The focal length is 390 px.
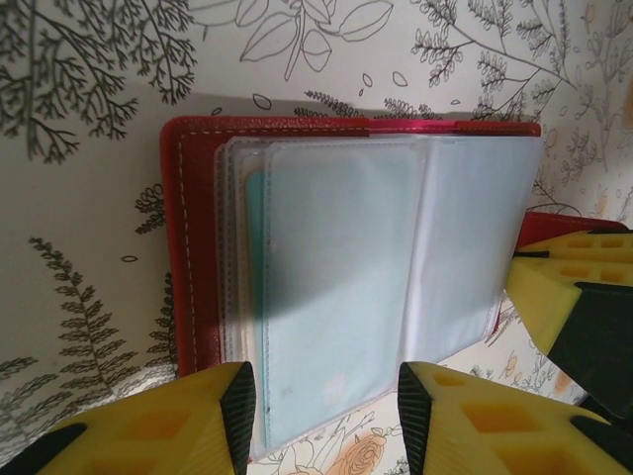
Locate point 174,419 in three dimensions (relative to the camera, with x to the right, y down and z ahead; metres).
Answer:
(-0.027, 0.033, 0.070)

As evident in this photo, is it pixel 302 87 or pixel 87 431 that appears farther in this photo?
pixel 302 87

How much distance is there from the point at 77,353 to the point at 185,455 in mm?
50

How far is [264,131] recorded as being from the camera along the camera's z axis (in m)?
0.093

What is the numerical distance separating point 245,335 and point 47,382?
0.148 ft

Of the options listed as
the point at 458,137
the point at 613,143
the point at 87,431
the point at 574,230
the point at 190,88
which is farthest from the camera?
the point at 613,143

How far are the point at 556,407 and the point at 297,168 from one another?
0.071m

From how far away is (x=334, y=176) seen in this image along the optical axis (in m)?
0.101

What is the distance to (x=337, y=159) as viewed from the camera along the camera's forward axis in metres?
0.100

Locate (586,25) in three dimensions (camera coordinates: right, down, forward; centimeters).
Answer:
(11.9, -9.5, 17.1)

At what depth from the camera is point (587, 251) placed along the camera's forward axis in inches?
6.48

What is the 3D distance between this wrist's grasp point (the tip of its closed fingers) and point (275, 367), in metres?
0.021

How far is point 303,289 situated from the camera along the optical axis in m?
0.106

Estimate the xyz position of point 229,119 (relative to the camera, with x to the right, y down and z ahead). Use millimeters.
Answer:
(-21, -27, 88)

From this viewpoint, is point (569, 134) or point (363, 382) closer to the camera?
point (363, 382)

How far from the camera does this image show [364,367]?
13.4cm

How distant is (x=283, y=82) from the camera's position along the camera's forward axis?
0.320 ft

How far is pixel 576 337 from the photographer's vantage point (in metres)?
0.148

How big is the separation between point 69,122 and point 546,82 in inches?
7.07

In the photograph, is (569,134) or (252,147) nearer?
(252,147)

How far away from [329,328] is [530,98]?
13.1cm

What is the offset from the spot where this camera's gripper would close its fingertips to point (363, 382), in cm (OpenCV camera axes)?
(1.4, 1.7, 4.3)

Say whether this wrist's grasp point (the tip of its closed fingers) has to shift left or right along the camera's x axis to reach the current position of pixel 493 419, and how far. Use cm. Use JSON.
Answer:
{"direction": "right", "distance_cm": 3.0}

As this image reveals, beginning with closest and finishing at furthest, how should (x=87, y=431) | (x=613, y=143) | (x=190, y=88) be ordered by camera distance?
1. (x=87, y=431)
2. (x=190, y=88)
3. (x=613, y=143)

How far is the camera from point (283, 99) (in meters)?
0.099

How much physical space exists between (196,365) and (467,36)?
13.4cm

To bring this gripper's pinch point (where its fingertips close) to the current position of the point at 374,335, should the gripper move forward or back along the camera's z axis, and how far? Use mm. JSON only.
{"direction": "forward", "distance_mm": 39}
